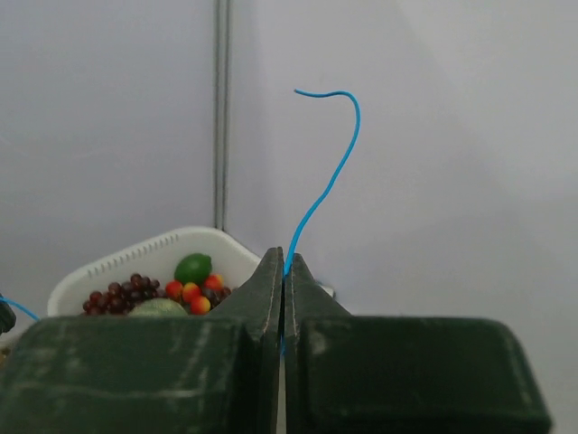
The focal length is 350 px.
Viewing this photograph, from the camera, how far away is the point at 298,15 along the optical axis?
0.642m

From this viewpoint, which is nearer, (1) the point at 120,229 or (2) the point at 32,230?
(2) the point at 32,230

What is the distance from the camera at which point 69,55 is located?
58.1 cm

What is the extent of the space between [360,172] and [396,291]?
24.4cm

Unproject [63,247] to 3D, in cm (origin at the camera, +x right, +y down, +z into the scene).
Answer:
(-46.3, 6.2, 71.5)

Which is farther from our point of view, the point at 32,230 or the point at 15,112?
the point at 32,230

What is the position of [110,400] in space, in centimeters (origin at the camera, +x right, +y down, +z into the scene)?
(-1.5, 1.6, 3.0)

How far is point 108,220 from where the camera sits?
76.3cm

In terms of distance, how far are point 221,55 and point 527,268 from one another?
0.705 metres

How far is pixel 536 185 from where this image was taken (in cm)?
47.9

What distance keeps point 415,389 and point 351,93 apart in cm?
64.1

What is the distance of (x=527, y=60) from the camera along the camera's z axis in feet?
1.472

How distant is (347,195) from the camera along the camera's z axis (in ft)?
2.289

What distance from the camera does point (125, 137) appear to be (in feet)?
2.331

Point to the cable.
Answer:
(309, 212)

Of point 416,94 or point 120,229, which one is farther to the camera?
point 120,229

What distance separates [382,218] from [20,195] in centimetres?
65.1

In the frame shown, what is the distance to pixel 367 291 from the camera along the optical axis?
74.6 centimetres
